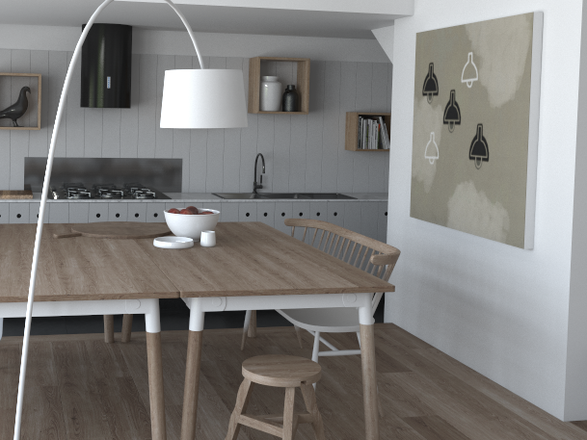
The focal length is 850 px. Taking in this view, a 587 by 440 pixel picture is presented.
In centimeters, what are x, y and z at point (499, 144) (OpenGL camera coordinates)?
(111, 41, -475)

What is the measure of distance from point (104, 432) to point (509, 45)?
9.38 feet

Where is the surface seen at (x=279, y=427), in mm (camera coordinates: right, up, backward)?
(-60, -821, -3484)

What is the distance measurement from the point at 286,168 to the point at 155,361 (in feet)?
14.2

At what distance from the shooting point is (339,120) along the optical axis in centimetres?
775

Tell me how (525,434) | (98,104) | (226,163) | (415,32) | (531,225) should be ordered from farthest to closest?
(226,163) → (98,104) → (415,32) → (531,225) → (525,434)

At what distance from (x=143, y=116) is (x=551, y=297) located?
395 centimetres

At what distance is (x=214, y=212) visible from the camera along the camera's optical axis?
4.81 meters

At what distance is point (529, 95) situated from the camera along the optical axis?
448 cm

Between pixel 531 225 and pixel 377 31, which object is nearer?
pixel 531 225

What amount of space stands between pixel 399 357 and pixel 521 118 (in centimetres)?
168

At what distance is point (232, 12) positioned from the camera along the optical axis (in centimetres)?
577

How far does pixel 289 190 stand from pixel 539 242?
342 centimetres

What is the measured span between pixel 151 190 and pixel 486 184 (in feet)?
10.9

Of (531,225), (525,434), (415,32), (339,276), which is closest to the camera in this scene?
(339,276)

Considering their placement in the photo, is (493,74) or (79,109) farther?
(79,109)

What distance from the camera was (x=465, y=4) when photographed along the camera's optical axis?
516cm

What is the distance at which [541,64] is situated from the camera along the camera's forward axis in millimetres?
4475

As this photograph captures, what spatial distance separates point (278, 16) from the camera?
5979 millimetres

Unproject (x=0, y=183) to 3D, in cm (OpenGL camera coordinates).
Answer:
(-243, 30, -687)

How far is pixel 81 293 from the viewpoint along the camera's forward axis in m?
3.32

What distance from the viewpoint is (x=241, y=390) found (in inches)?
141

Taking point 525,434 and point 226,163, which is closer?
point 525,434
